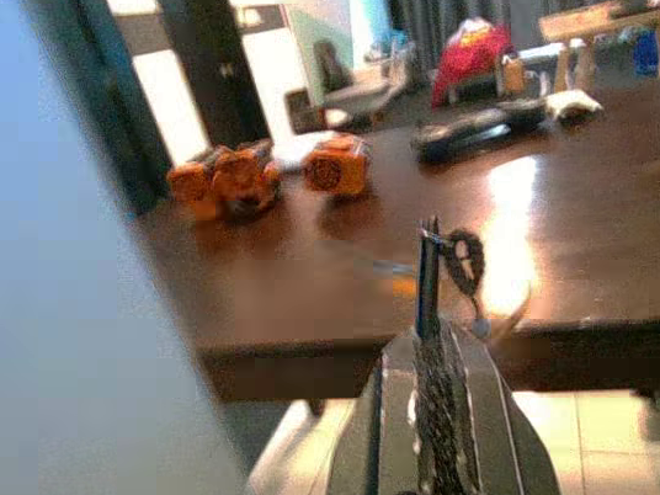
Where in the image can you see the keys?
(448,256)

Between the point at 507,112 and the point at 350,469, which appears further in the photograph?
the point at 507,112

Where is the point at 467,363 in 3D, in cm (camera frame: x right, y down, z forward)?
(2.5, 2.1, 9.0)

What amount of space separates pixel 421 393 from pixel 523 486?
2.1 cm

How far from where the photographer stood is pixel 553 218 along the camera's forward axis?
0.422m

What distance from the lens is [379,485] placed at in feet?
0.223

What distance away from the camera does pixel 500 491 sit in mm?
66

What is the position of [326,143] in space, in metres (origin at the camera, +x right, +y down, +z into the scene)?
(-0.003, -0.133, 0.648)

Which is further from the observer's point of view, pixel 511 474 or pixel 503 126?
pixel 503 126

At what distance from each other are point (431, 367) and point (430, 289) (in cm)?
2.3

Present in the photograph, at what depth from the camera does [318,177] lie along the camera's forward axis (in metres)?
0.639

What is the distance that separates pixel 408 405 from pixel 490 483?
0.70 inches

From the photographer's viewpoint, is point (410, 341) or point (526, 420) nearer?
point (526, 420)

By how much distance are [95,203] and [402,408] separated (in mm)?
234

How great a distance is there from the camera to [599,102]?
0.733 meters

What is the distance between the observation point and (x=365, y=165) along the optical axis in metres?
0.621

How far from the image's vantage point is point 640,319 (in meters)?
0.268

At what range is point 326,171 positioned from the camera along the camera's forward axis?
2.071 feet
